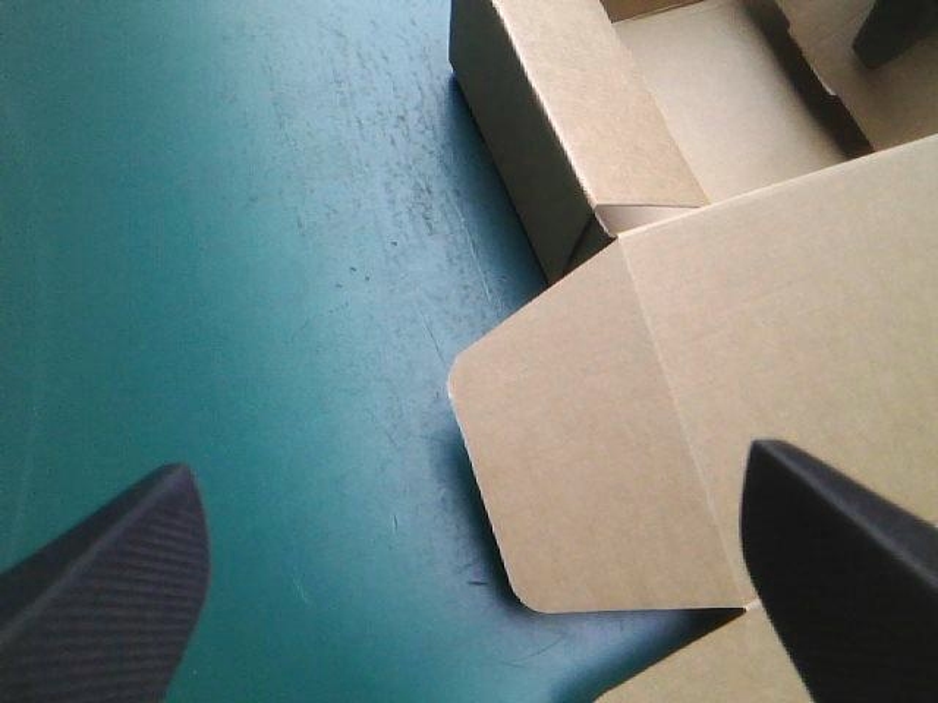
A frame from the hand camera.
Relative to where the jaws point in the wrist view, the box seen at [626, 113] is 36 mm up.
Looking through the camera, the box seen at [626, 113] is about 386 mm away.
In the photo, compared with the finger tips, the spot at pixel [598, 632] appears lower.
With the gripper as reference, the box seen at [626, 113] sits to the right.
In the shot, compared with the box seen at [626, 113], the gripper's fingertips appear lower.
